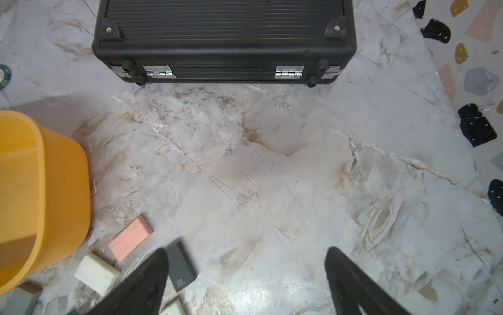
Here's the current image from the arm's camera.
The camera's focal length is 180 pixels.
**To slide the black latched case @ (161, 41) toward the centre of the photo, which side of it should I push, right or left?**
left

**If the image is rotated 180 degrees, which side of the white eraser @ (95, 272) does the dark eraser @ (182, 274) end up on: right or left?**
left

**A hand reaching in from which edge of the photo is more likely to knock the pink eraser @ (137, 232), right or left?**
left

